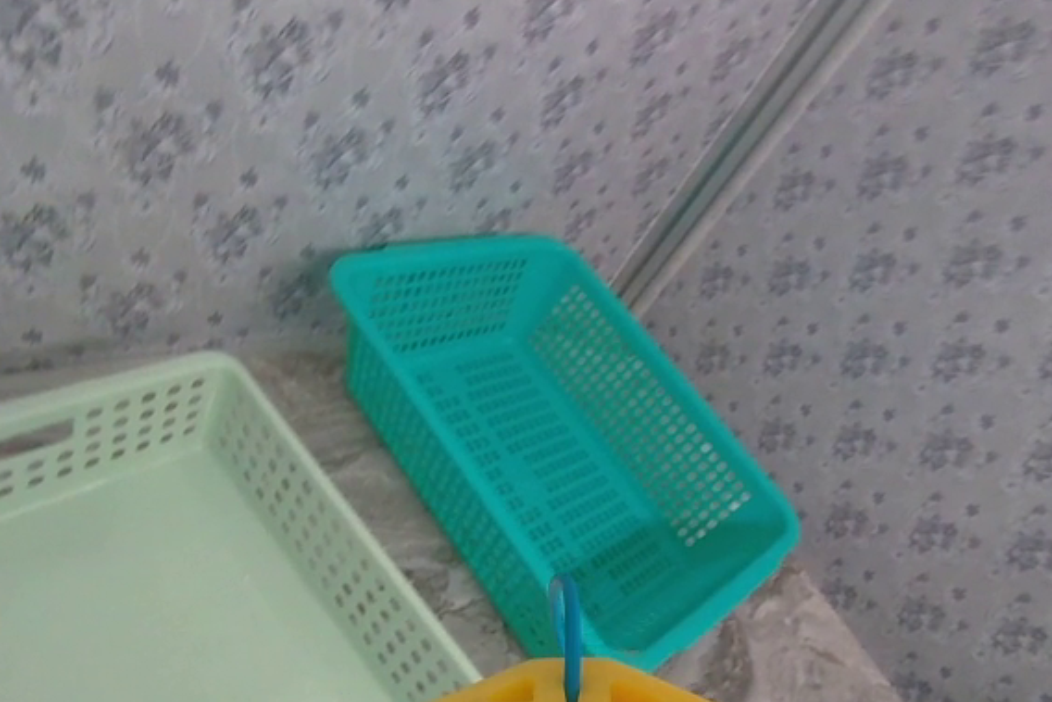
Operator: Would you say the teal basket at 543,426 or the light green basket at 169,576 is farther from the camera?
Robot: Looks like the teal basket.
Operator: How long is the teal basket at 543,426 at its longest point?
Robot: Approximately 35.8cm.
